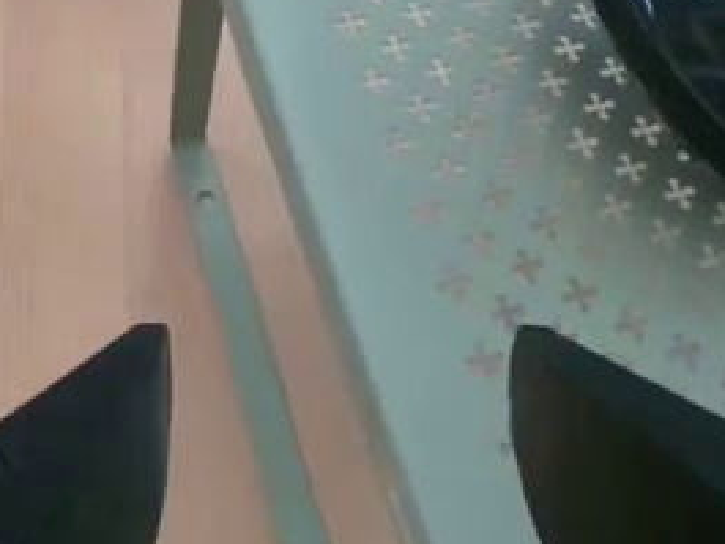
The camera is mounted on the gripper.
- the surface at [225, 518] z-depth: 12 in
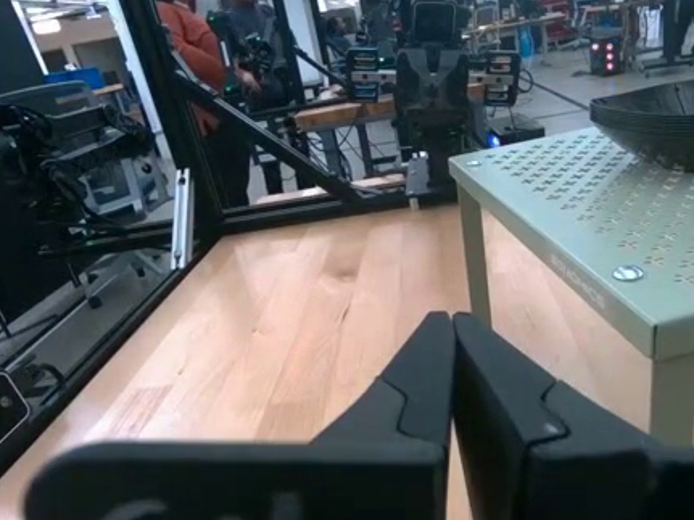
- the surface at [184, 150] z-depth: 35 in
